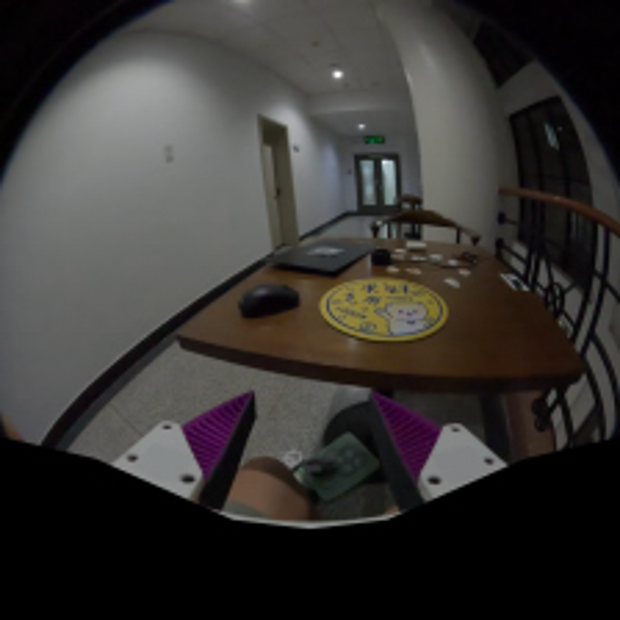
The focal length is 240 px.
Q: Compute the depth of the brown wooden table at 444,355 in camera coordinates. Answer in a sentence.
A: The camera is separated from the brown wooden table at 444,355 by 27.0 centimeters.
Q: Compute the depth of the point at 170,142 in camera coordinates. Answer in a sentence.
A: The camera is separated from the point at 170,142 by 137.4 centimeters.
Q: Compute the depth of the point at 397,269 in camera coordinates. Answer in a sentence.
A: The camera is separated from the point at 397,269 by 55.6 centimeters.
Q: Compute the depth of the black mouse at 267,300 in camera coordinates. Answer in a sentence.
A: The camera is separated from the black mouse at 267,300 by 40.9 centimeters.
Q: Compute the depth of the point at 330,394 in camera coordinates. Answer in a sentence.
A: The camera is separated from the point at 330,394 by 122.3 centimeters.
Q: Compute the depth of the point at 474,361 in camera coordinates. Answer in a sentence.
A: The camera is separated from the point at 474,361 by 25.0 centimeters.
